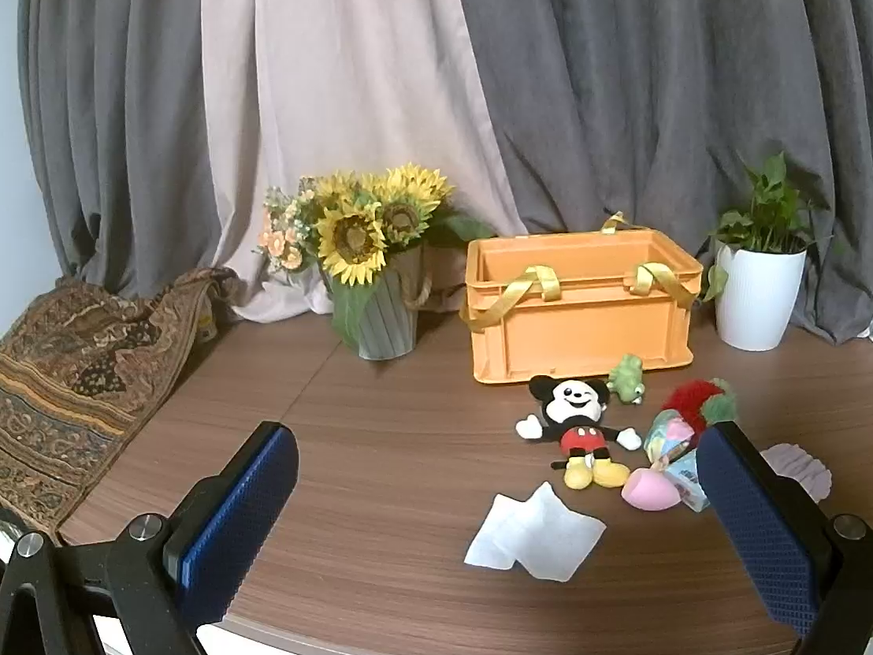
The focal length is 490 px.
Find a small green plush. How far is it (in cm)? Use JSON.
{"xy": [627, 375], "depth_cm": 54.1}
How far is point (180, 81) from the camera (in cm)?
68.8
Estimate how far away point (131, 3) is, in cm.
59.0
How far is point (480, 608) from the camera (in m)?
0.31
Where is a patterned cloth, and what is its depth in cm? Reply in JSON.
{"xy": [84, 364], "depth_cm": 59.7}
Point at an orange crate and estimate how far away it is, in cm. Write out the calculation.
Location: (605, 314)
Endpoints: (463, 313), (693, 296)
Apparent span = √((693 - 463)² + (313 - 296)²) = 231 px
True span ≈ 28.1 cm
Depth = focal length × true span / apparent span = 490 × 28.1 / 231 = 59.6 cm
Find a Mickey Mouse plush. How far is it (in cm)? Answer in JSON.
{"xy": [574, 407], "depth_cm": 48.6}
